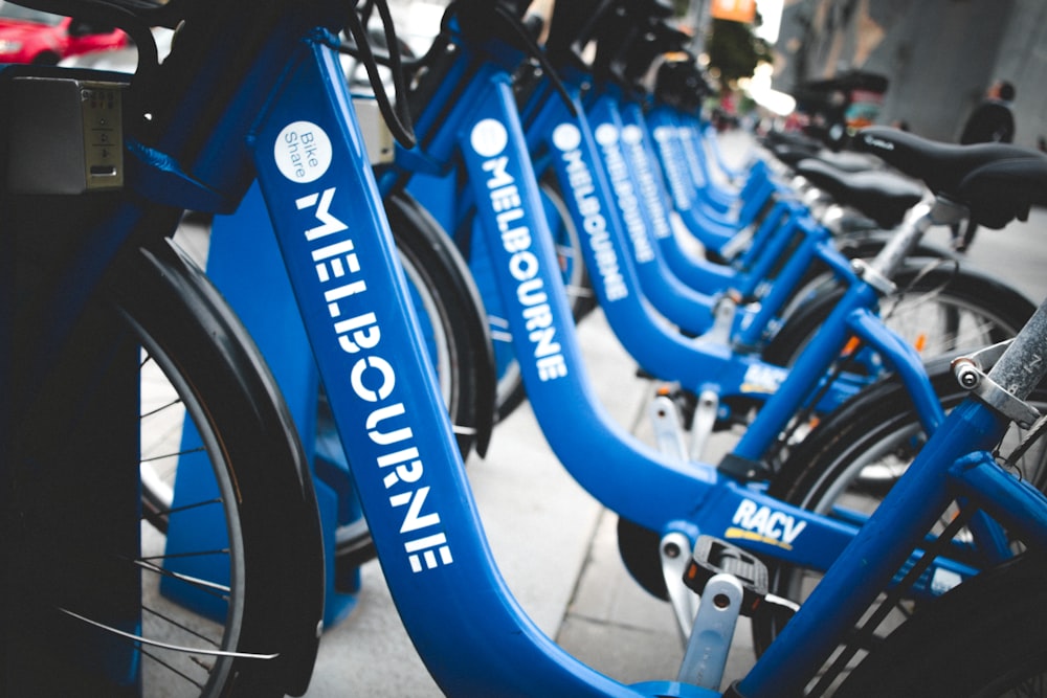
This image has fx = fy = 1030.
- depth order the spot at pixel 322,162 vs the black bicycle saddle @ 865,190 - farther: The black bicycle saddle @ 865,190.
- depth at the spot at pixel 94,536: 1.21m.
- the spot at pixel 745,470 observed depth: 1.51m.
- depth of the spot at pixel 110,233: 1.08m.
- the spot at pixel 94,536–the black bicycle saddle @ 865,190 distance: 1.42m.
